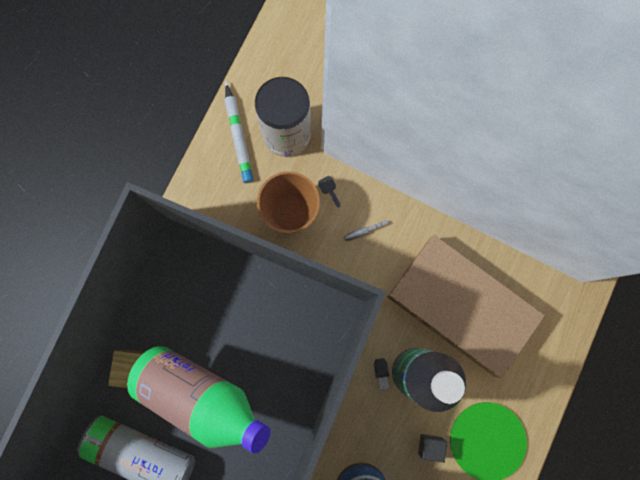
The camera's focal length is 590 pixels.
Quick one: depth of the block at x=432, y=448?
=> 724 mm
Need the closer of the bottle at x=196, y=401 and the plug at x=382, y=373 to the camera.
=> the bottle
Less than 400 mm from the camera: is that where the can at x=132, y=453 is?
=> no
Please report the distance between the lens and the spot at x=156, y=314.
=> 775 mm
